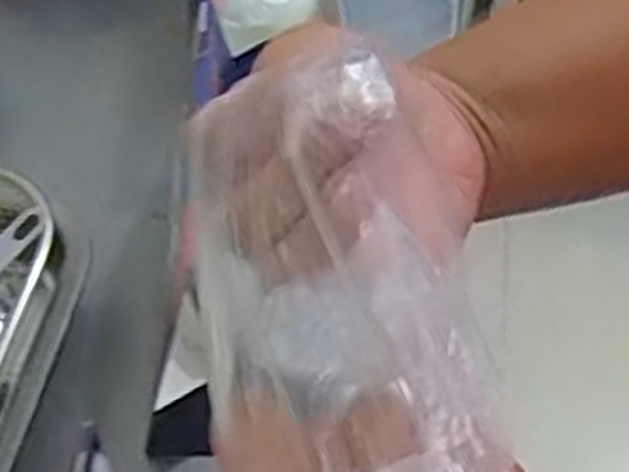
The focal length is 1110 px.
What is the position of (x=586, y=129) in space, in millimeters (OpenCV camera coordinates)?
(98, -39, 410)

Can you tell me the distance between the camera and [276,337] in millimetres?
282

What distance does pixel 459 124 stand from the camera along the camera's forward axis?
0.392m

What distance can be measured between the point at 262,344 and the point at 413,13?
1.681 feet

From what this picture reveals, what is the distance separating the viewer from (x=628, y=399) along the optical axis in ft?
5.094

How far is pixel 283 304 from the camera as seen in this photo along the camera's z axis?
280 millimetres

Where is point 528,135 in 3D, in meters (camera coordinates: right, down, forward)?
(0.076, -0.036, 0.405)

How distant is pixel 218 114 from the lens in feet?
0.989

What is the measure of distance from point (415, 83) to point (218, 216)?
0.130 m

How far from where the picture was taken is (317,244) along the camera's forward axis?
0.931ft

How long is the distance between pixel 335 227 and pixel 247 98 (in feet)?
0.149

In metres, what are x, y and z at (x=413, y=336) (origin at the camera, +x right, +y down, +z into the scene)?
(0.023, 0.023, 0.268)

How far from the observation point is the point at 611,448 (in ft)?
5.058

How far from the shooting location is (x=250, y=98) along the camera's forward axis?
0.296 metres

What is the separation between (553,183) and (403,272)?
0.532 feet

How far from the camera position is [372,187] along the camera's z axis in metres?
0.275
